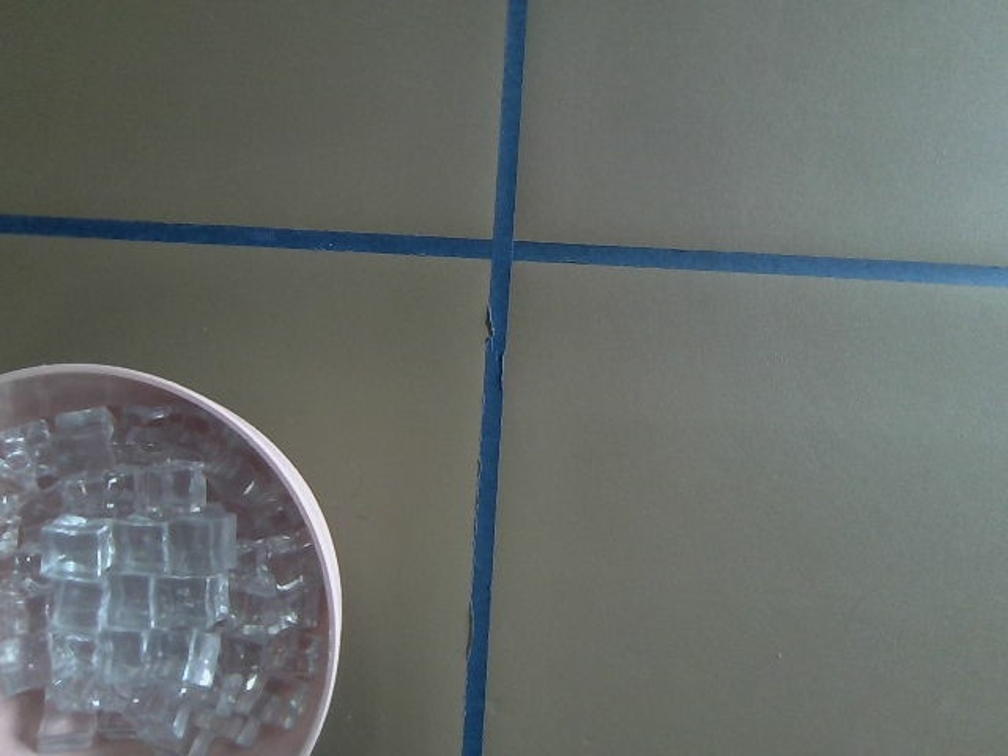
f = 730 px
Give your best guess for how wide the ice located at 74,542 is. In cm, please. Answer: 3.1 centimeters
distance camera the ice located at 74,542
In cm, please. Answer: 31.3 centimeters
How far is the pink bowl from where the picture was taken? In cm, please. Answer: 29.5 centimeters
